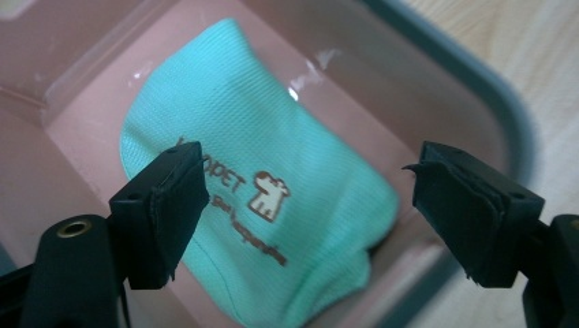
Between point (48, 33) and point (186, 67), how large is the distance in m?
0.111

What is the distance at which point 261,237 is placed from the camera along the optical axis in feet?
0.548

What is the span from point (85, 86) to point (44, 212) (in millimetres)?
111

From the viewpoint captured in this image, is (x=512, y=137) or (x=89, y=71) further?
(x=89, y=71)

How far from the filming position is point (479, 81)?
129 millimetres

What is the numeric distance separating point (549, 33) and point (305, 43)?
6.71 inches

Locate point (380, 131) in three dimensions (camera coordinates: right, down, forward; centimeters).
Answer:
(6.2, -2.2, 20.4)

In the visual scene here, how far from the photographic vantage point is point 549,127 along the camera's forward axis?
193mm

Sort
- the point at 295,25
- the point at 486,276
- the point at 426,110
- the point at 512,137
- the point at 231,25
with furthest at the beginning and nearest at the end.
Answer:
1. the point at 295,25
2. the point at 231,25
3. the point at 426,110
4. the point at 512,137
5. the point at 486,276

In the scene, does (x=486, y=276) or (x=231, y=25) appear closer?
(x=486, y=276)

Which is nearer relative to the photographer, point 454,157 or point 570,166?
point 454,157

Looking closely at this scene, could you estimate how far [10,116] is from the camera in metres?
0.209

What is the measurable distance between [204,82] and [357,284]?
0.487 ft

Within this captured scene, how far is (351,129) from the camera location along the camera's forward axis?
207 millimetres

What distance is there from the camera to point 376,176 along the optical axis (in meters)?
0.185

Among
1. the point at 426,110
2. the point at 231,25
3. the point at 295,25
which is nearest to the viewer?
the point at 426,110

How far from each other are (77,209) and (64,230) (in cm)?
14.8

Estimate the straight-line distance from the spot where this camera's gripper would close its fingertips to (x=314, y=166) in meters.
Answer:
0.071

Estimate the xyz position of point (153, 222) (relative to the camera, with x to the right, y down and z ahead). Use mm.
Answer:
(-33, 14, 72)

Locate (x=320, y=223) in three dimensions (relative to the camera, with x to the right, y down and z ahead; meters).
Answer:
(0.018, 0.034, 0.172)

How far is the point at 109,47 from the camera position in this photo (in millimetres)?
234

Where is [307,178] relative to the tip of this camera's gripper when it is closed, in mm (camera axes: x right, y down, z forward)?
(1, 6, 67)

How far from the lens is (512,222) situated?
69 mm

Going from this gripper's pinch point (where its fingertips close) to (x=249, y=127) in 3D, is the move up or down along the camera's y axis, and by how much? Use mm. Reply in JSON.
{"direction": "up", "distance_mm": 24}

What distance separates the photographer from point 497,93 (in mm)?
126

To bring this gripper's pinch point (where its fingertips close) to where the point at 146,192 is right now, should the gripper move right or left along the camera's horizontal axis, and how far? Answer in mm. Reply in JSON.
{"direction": "left", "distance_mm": 46}

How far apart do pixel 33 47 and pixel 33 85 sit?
0.030m
